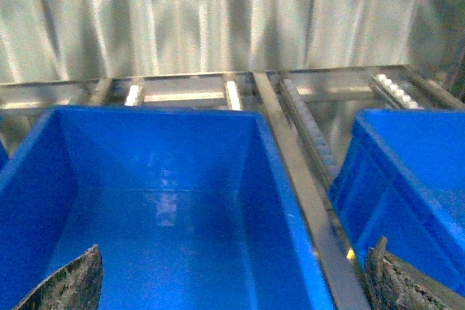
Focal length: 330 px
Q1. Please report the left/right offset of the blue bin at (189, 250) from the gripper.
A1. left: 34 mm

Q2. If the gripper moves 100 mm in the direction it points, is it still short of the blue bin at (189, 250), or not? Yes or no?
A2. yes

